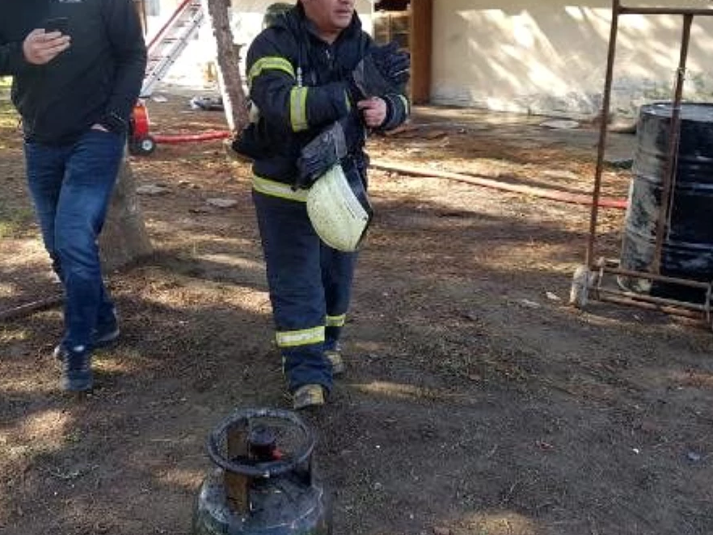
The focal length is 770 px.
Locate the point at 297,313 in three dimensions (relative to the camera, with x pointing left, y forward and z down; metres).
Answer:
(0.24, 3.11, 0.19)

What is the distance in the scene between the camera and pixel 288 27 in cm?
278

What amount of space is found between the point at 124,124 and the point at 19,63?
48 centimetres

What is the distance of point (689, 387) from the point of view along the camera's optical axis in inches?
138

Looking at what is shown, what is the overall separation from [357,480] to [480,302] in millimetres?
1831

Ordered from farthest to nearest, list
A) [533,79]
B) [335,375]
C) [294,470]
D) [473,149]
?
[533,79], [473,149], [335,375], [294,470]

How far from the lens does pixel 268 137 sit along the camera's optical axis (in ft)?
9.37

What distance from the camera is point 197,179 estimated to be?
7.59m

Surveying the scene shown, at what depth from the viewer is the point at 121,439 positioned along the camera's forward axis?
3.06 m

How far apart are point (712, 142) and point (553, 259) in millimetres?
1418

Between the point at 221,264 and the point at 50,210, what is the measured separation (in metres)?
1.67

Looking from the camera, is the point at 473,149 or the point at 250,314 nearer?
the point at 250,314

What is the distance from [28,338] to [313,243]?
5.97 ft

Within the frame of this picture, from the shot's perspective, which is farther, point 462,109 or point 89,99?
point 462,109

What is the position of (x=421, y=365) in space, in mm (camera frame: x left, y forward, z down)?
(-303, 3633, 459)

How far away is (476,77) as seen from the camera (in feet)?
40.2

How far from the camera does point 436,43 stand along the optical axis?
12.6 meters

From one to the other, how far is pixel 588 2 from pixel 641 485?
9137 millimetres

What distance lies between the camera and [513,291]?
458 centimetres

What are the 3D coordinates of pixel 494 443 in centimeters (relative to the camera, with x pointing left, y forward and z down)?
(-53, 304, 68)

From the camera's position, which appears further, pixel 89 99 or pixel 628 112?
pixel 628 112

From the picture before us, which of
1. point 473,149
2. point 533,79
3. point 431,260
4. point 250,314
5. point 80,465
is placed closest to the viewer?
point 80,465

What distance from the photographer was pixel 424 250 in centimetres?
537
